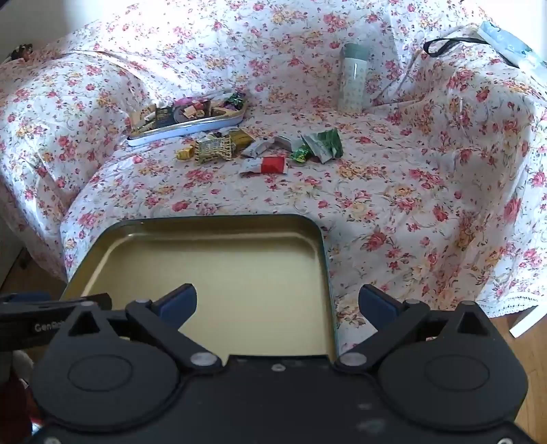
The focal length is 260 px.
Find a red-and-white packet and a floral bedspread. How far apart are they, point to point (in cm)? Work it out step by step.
Red-and-white packet: pixel (270, 164), depth ≈ 39.2 cm
Floral bedspread: pixel (431, 205), depth ≈ 31.5 cm
Gap across the image ≈ 23.9 cm
Depth gap = 39.2 − 31.5 = 7.7 cm
Straight-line distance = √(gap across the image² + depth gap²) = √(23.9² + 7.7²) = 25.1 cm
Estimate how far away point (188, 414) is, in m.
0.035
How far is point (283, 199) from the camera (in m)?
0.345
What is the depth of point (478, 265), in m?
0.242
